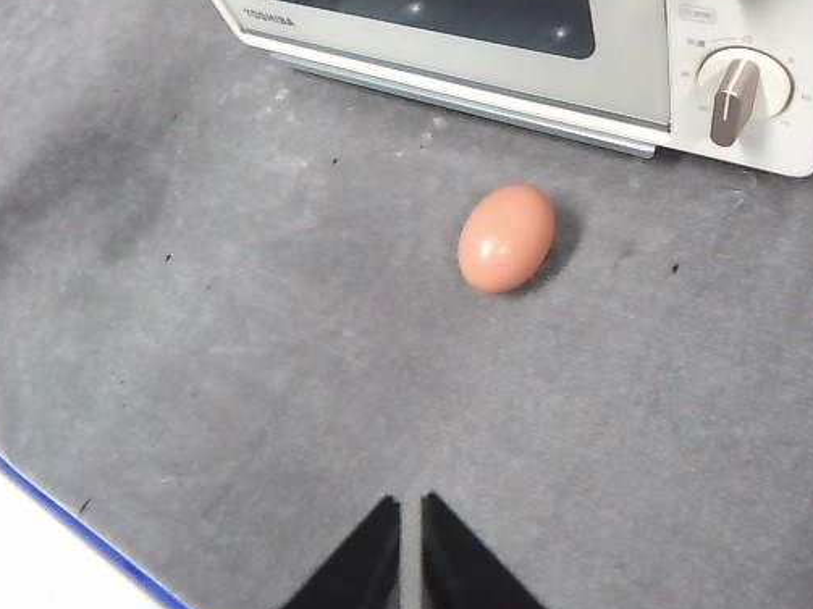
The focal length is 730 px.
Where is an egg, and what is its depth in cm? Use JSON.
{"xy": [508, 235], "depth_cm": 34.8}
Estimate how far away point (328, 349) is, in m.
0.396
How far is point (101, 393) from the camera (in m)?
0.434
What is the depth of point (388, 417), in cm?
36.7
